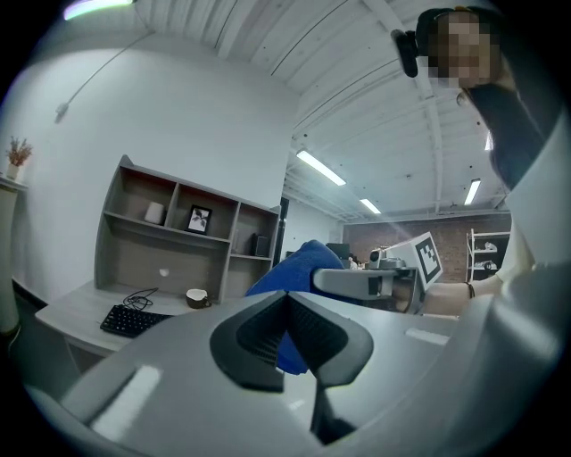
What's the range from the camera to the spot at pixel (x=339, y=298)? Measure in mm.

Close to 140 mm.

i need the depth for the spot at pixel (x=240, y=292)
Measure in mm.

The camera is 784 mm from the spot at pixel (x=240, y=292).

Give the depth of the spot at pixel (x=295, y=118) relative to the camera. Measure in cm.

It's about 171.9 cm away.

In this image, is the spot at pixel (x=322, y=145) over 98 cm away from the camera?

yes

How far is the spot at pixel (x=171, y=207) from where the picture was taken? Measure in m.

The camera is 0.488 m from the spot at pixel (x=171, y=207).

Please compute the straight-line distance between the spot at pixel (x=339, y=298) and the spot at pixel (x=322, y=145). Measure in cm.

Approximately 261.5 cm.

